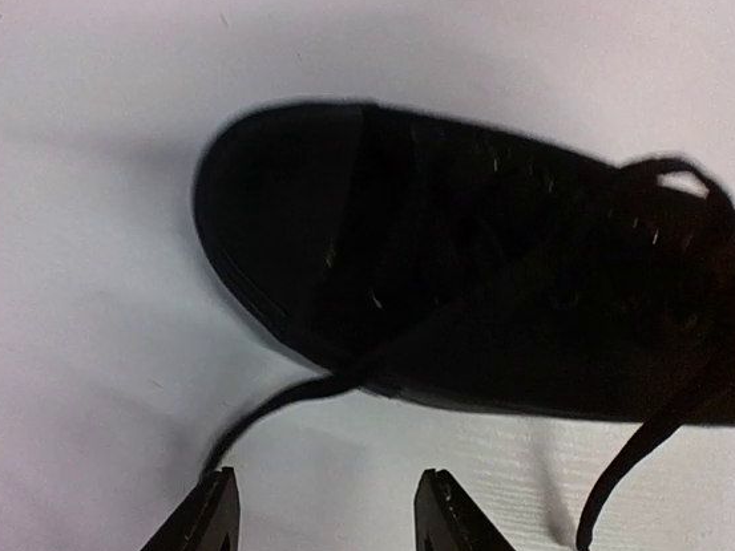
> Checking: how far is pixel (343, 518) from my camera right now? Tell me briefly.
The z-distance from the camera to pixel (343, 518) is 14.2 centimeters.
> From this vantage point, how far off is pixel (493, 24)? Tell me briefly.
The estimated depth of pixel (493, 24) from the camera is 18.3 centimeters.
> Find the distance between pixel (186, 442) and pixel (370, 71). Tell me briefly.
Measured point to point, pixel (186, 442) and pixel (370, 71) are 16.6 centimeters apart.
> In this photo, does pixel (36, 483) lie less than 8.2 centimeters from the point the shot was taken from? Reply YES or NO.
NO.
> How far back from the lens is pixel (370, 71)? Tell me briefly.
The range from the camera to pixel (370, 71) is 17.9 centimeters.
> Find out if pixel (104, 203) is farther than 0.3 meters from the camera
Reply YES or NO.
NO.
